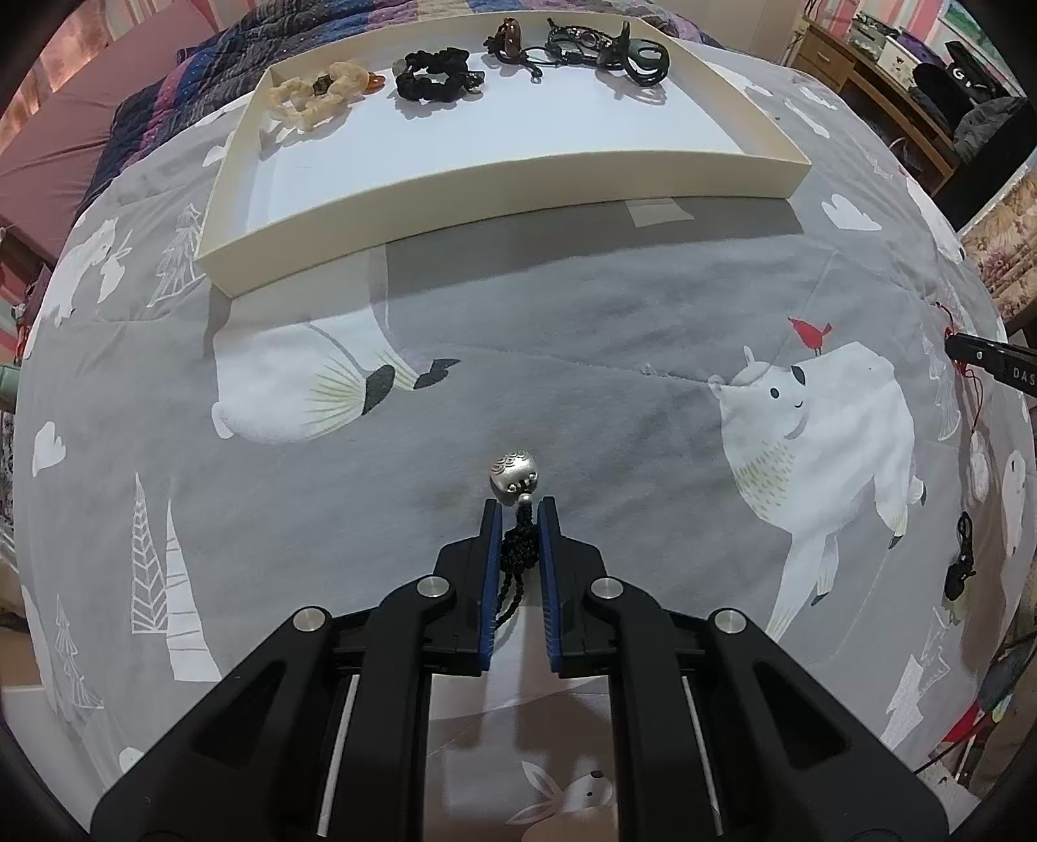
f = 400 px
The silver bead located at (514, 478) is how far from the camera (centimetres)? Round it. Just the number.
13
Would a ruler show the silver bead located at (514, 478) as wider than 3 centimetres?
no
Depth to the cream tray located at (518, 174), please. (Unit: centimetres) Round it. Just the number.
14
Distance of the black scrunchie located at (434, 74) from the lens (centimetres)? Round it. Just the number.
20
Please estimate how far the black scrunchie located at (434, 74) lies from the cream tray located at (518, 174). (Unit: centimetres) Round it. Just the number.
16
